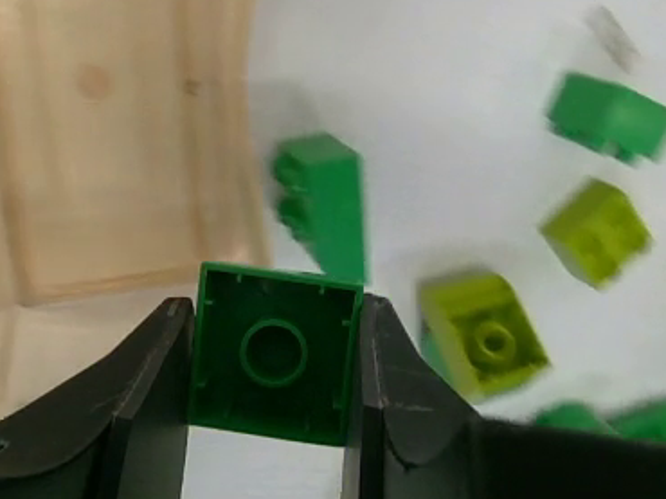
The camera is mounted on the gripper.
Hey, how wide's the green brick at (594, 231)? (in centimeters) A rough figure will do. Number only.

3

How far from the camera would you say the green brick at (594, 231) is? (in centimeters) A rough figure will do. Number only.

28

